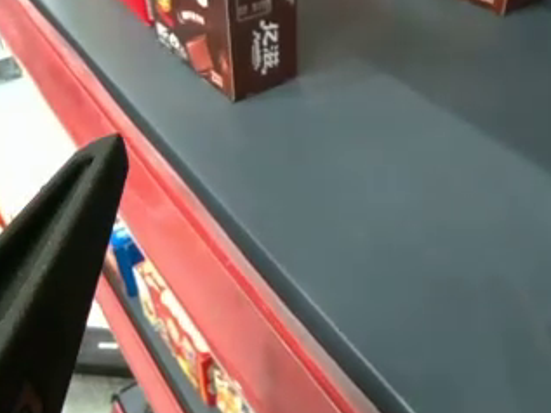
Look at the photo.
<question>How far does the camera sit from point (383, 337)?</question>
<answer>21.2 cm</answer>
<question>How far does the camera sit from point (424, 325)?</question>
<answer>21.5 cm</answer>
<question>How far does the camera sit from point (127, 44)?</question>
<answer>37.5 cm</answer>
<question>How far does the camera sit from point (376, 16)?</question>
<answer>39.5 cm</answer>
